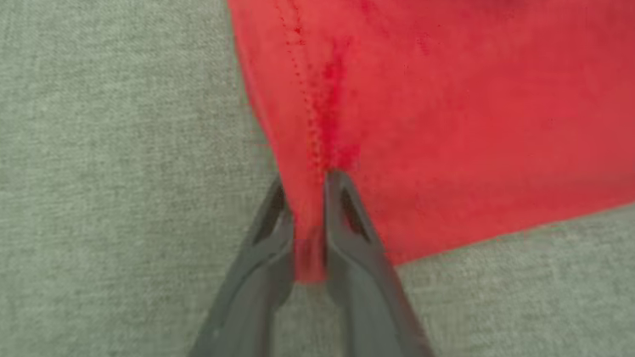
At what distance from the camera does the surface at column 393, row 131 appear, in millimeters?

105 mm

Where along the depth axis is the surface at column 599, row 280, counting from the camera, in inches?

3.9 in

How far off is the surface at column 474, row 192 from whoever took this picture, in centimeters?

10.3 cm

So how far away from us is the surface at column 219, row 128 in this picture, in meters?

0.105 m

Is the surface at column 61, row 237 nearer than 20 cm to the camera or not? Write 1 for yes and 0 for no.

1

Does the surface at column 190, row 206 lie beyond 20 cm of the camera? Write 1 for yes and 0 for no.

0

